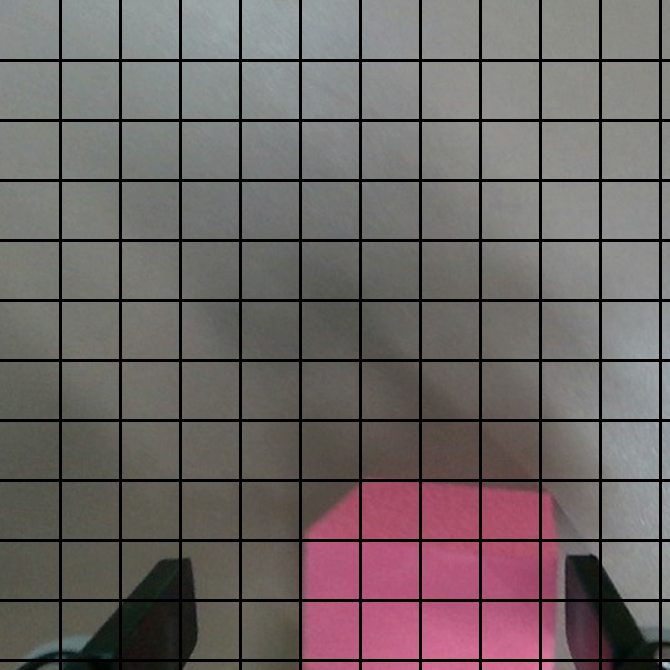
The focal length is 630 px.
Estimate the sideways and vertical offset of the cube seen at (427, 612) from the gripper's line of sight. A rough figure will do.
1 cm to the right / 0 cm down
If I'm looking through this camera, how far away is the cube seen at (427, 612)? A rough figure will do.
14 cm
